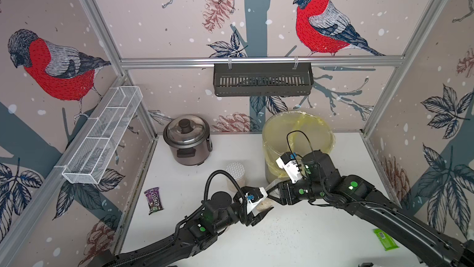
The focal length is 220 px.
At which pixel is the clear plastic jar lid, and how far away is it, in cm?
(320, 227), 89.9 cm
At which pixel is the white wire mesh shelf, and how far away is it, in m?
(125, 97), 0.951 m
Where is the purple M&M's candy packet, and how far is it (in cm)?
(153, 195), 97.7 cm
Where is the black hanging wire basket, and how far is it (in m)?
(230, 80), 0.956 m
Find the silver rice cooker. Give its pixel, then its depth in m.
(187, 136), 0.982 m
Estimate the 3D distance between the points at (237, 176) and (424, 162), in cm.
70.0
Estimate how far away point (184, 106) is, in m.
1.153
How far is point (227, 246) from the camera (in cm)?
87.0
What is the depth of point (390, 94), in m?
1.056
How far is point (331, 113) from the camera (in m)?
1.199
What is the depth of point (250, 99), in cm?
113.0
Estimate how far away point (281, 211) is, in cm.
92.8
